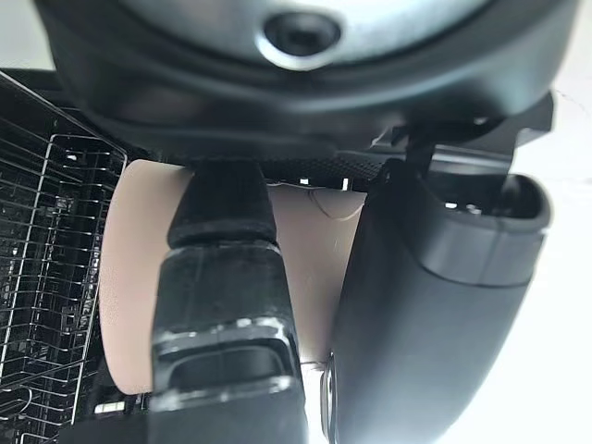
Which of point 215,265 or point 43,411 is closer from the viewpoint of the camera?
point 215,265

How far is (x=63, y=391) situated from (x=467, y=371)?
450 millimetres

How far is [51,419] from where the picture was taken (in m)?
0.33

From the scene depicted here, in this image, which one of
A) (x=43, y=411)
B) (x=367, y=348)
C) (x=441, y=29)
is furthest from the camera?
(x=43, y=411)

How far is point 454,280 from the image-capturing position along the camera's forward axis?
0.06 meters

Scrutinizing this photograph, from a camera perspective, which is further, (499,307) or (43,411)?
(43,411)

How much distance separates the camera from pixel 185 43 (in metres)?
0.04

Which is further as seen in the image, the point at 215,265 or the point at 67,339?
the point at 67,339

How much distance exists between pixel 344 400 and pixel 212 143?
8.0 cm

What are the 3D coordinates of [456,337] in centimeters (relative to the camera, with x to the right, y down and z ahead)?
(3.3, 2.4, 6.4)

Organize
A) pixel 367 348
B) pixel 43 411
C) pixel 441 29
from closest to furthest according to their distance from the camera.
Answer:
pixel 441 29, pixel 367 348, pixel 43 411

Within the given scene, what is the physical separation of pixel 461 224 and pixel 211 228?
0.06m

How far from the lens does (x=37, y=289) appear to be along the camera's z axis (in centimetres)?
34.8

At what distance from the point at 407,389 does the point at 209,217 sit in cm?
6.7

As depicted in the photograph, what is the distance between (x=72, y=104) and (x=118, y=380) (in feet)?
1.20

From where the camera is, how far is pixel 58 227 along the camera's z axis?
1.140 ft

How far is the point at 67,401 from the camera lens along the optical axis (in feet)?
1.07

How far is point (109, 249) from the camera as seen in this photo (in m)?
0.09

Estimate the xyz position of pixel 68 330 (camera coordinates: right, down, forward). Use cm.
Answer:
(-29.5, 12.1, 34.0)

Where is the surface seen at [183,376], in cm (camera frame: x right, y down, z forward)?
(-2.4, 2.7, 5.3)

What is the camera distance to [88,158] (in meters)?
0.34

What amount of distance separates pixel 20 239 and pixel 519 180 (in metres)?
0.49

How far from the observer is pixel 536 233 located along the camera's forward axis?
0.174 ft
